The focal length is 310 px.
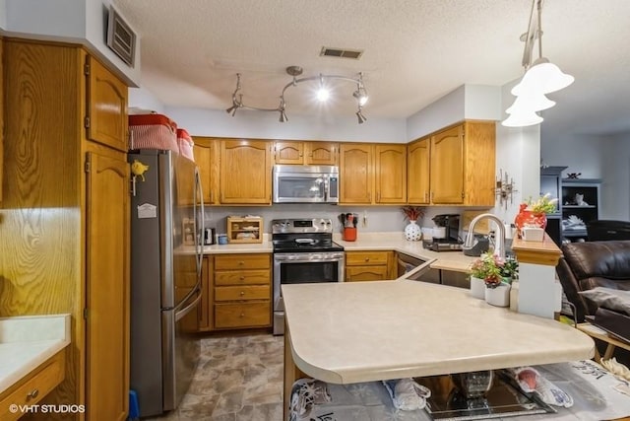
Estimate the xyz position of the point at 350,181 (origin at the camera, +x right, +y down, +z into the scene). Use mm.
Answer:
(433, -344, 3680)

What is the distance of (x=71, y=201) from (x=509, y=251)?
282 centimetres

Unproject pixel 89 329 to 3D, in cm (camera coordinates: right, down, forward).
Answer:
(-105, 55, 142)

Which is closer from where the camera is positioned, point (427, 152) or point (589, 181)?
point (427, 152)

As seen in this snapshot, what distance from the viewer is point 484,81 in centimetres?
261

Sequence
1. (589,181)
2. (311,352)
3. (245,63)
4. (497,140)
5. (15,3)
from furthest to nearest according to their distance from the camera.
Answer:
(589,181) → (497,140) → (245,63) → (15,3) → (311,352)

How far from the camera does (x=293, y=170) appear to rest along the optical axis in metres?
3.49

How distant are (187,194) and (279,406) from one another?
5.22 ft

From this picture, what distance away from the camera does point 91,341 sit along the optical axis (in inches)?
56.2

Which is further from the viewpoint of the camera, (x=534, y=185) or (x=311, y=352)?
(x=534, y=185)

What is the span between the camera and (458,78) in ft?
8.42

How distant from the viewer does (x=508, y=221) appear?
266cm

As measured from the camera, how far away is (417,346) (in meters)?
0.90

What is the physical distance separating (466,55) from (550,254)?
5.48ft

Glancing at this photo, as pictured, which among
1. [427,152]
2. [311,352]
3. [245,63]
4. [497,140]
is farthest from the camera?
[427,152]

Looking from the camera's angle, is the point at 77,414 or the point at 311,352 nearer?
the point at 311,352

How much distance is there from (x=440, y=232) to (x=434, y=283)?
1.69 metres

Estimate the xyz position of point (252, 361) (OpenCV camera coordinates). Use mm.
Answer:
(-538, 1297, 2631)

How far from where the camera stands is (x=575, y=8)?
163 centimetres

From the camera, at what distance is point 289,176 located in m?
3.49

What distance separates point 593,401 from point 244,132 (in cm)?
335

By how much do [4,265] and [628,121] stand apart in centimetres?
628

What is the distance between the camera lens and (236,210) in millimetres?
3668
